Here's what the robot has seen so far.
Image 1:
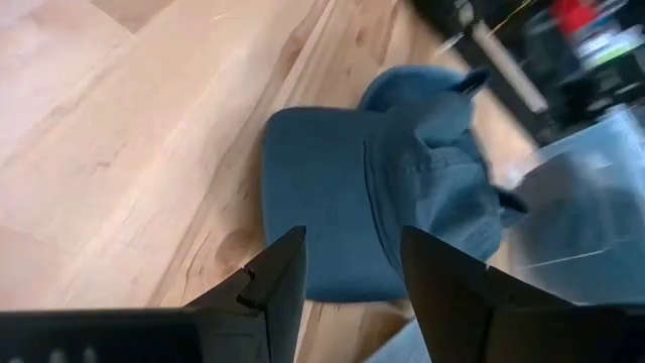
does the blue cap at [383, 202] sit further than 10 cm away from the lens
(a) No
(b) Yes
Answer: (b) Yes
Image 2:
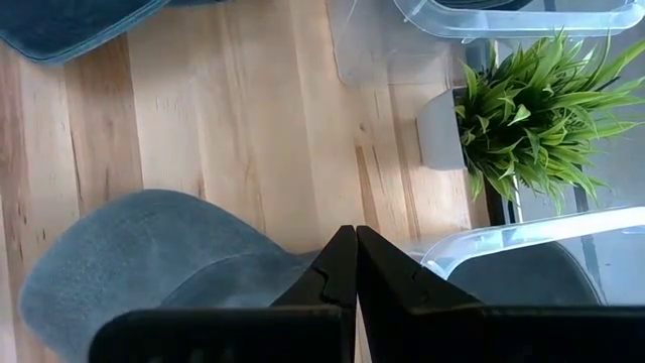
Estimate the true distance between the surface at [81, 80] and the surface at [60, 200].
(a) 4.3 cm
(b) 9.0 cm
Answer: (b) 9.0 cm
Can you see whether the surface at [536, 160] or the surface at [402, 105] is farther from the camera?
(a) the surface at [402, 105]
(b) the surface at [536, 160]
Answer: (a) the surface at [402, 105]
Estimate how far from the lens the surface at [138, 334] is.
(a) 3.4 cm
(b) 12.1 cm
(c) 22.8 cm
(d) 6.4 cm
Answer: (a) 3.4 cm
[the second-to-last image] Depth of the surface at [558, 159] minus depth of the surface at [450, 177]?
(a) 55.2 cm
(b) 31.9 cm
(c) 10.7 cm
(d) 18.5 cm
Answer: (d) 18.5 cm
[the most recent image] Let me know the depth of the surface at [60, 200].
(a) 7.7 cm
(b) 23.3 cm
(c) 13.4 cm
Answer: (b) 23.3 cm
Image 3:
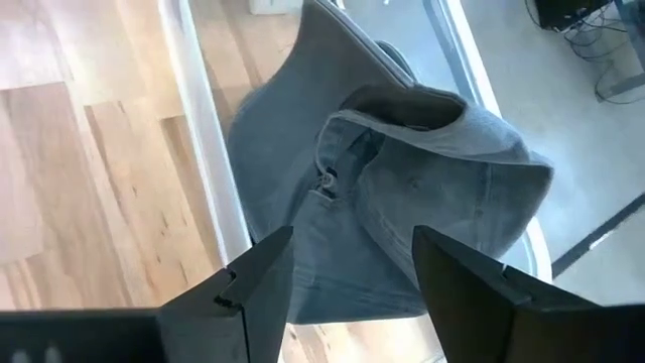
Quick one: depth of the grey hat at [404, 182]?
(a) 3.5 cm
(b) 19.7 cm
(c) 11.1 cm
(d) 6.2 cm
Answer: (b) 19.7 cm
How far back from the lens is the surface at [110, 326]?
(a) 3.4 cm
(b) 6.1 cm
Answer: (a) 3.4 cm
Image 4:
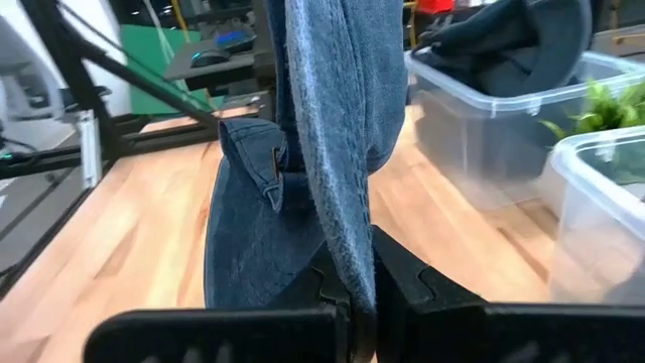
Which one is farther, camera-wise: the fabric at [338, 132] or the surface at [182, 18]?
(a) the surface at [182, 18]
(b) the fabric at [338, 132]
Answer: (a) the surface at [182, 18]
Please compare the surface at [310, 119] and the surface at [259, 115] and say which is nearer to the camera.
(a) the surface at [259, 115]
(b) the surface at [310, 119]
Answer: (b) the surface at [310, 119]
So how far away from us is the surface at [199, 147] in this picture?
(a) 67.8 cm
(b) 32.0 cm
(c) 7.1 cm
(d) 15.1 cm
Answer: (a) 67.8 cm
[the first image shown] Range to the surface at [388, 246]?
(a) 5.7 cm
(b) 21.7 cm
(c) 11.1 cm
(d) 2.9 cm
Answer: (b) 21.7 cm
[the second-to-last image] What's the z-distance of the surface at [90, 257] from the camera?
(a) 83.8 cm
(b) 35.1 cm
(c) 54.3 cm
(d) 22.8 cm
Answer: (d) 22.8 cm
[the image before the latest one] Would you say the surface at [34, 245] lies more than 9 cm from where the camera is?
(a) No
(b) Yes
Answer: (b) Yes
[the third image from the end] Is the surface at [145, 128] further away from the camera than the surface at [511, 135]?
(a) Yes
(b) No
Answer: (a) Yes
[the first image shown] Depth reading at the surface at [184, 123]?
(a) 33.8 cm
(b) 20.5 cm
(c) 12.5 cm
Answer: (b) 20.5 cm
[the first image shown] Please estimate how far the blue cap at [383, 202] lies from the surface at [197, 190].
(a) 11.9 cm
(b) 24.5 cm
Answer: (a) 11.9 cm
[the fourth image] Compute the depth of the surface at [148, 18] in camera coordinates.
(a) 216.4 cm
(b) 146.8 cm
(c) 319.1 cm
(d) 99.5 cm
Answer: (c) 319.1 cm
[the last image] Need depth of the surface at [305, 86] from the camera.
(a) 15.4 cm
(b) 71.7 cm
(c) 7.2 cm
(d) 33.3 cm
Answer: (c) 7.2 cm
